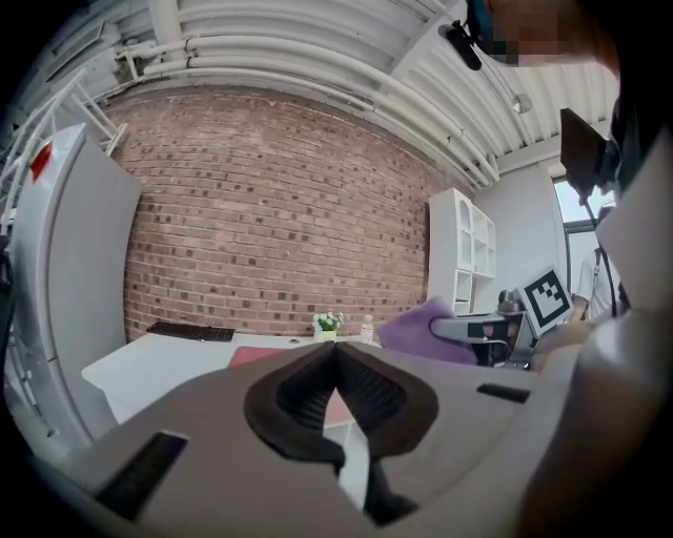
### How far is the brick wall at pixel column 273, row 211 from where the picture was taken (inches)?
33.8 inches.

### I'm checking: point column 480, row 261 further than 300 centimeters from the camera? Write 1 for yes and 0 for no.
0

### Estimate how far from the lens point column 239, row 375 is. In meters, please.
0.059 meters.

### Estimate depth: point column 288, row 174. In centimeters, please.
89.0 centimeters.

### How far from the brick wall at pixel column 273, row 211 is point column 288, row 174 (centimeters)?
26.5 centimeters.

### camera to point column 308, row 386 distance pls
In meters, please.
0.074 meters.

